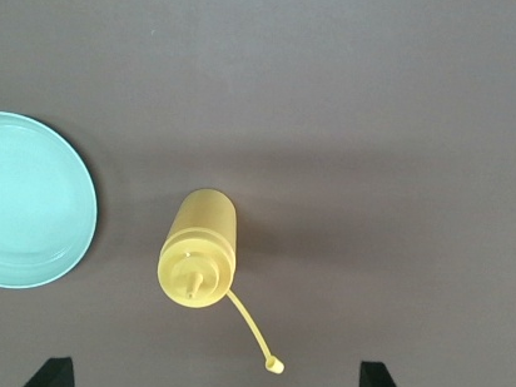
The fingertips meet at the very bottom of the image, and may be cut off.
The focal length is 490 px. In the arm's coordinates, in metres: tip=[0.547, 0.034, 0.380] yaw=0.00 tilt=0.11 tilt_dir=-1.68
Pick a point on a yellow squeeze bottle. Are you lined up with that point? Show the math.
Yellow squeeze bottle: pixel (198, 252)
Spot straight below the gripper: (244, 171)
Gap right in the image ≈ -0.035 m
Gap up in the image ≈ -0.037 m
Image right, in the arm's axes = (cos(yaw), sin(yaw)) = (cos(0.00), sin(0.00)) = (1.000, 0.000)
Image up, in the arm's axes = (-sin(yaw), cos(yaw)) = (0.000, 1.000)
Move = gap right × image right + gap up × image up = -0.035 × (1.000, 0.000) + (-0.037) × (0.000, 1.000) = (-0.035, -0.037) m
Goal = tip + move = (0.547, 0.034) + (-0.035, -0.037) = (0.512, -0.003) m
Distance to move = √((-0.035)² + (-0.037)²) = 0.051 m
Lined up (within 0.02 m)? 0.051 ≥ 0.02, so no
